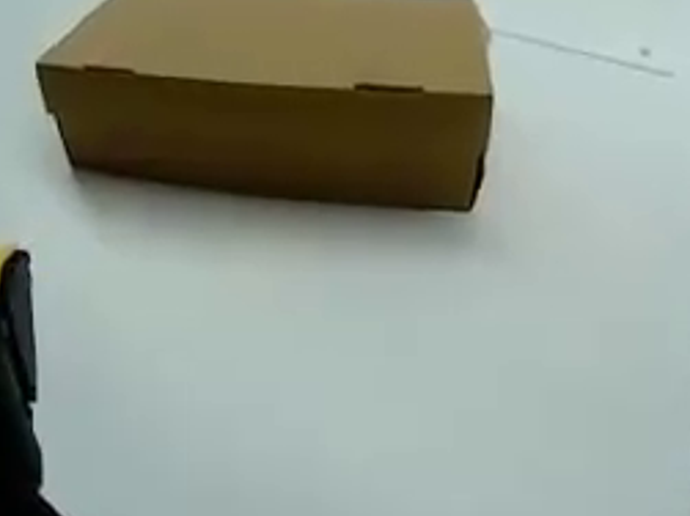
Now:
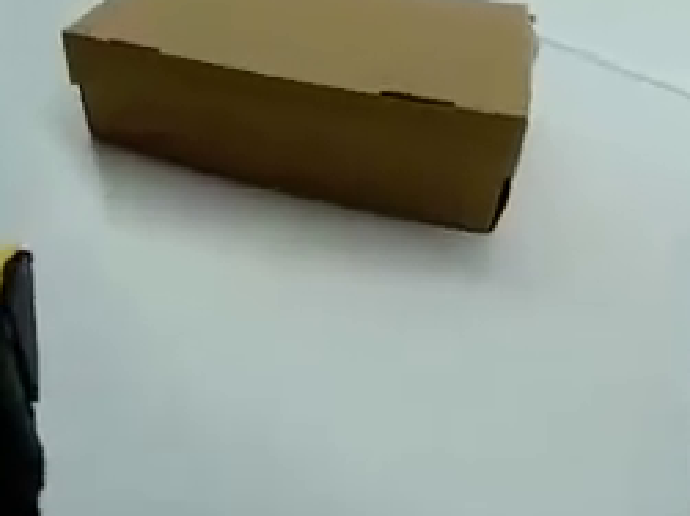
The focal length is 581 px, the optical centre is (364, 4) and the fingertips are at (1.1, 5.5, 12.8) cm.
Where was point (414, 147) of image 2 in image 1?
[387, 137]
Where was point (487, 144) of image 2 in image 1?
[460, 124]
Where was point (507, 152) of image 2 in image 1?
[478, 130]
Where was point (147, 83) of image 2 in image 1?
[124, 106]
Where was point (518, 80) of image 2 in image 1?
[478, 63]
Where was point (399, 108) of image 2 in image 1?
[372, 100]
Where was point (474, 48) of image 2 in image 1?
[430, 39]
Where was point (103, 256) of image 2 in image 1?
[94, 275]
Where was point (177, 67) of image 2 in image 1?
[154, 85]
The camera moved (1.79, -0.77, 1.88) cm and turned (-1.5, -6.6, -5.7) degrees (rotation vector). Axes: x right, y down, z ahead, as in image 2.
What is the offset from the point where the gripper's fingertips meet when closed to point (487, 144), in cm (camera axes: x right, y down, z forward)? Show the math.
In image 1: (460, 124)
Lens distortion: too large to triangulate
Estimated depth ≈ 30.7 cm
Right of the camera ≈ 6.8 cm
Down from the camera ≈ 7.7 cm
From the fingertips = (right, down, depth) − fingertips = (6.8, 7.7, 30.7) − (1.1, 5.5, 12.8) = (5.7, 2.2, 17.9) cm
Between the fingers? no
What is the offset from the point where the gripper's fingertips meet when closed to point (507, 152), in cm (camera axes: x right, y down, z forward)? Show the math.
In image 1: (478, 130)
Lens distortion: too large to triangulate
Estimated depth ≈ 30.6 cm
Right of the camera ≈ 7.9 cm
Down from the camera ≈ 8.2 cm
From the fingertips = (right, down, depth) − fingertips = (7.9, 8.2, 30.6) − (1.1, 5.5, 12.8) = (6.8, 2.7, 17.8) cm
Between the fingers? no
